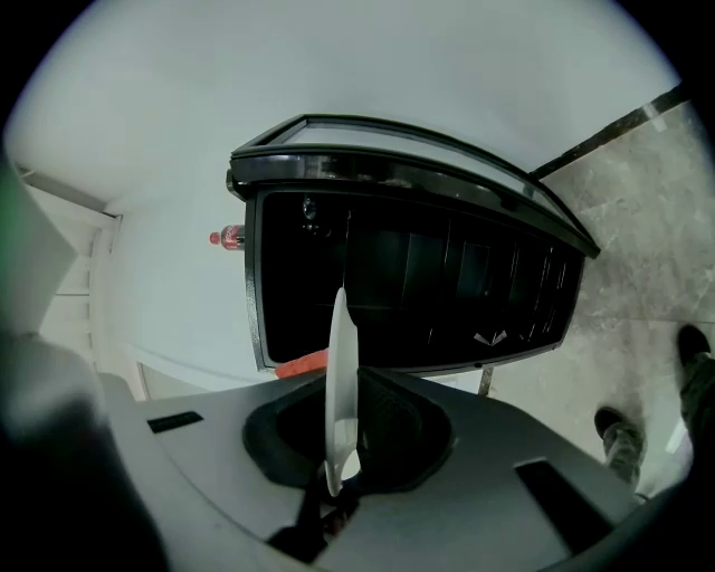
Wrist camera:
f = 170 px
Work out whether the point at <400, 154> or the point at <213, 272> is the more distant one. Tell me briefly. The point at <213, 272> is farther.
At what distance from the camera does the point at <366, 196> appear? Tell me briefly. 25.5 centimetres or so.
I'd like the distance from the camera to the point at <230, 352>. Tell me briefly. 63.7 centimetres.
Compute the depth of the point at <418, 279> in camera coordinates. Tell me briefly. Looks like 61.6 centimetres.
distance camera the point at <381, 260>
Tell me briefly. Maybe 59.2 centimetres.
